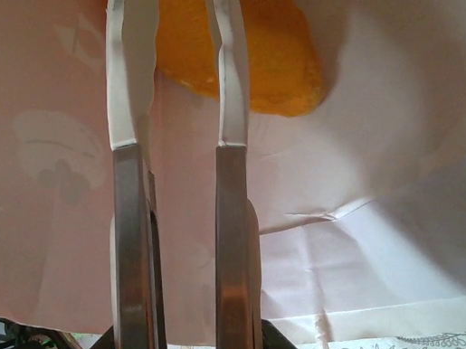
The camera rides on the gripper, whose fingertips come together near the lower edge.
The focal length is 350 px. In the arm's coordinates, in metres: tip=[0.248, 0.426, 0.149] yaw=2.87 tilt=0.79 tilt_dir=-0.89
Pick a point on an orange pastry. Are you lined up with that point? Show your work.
Orange pastry: at (283, 59)
Where the gripper would land, going straight down: (339, 266)
Gap right in the picture ≈ -0.019 m
Gap up in the picture ≈ 0.112 m
Picture right, in the arm's axes = (cos(yaw), sin(yaw)) = (cos(2.87), sin(2.87)) = (-0.963, 0.268)
Picture up, in the arm's axes = (-sin(yaw), cos(yaw)) = (-0.268, -0.963)
Move = gap right * picture right + gap up * picture up = -0.019 * (-0.963, 0.268) + 0.112 * (-0.268, -0.963) = (-0.012, -0.113) m
New position = tip + move = (0.248, 0.426) + (-0.012, -0.113) = (0.236, 0.313) m
Distance to move = sqrt((-0.012)^2 + (-0.113)^2) = 0.114 m
Lined up (within 0.02 m)? 0.114 >= 0.02, so no
